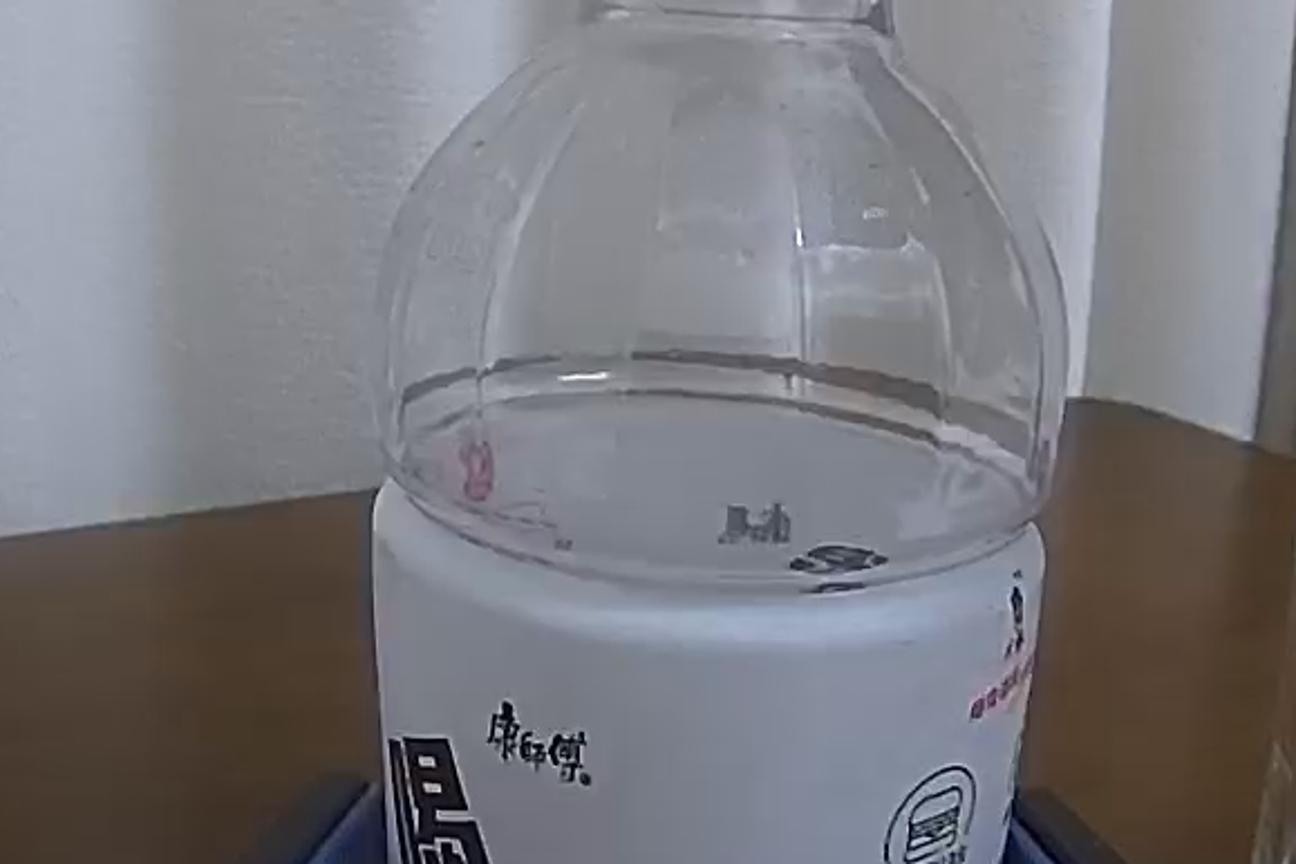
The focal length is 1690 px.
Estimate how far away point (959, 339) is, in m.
0.116
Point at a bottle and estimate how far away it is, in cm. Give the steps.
Location: (726, 343)
Edge pixels: (387, 465), (1045, 488)
Apparent size = sqrt((1045 - 387)^2 + (488 - 465)^2) = 658 px
Actual size: about 4.8 cm
Distance from the camera = focal length * actual size / apparent size = 1690 * 4.8 / 658 = 12.3 cm
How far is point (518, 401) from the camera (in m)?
0.118
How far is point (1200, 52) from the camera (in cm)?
62.9
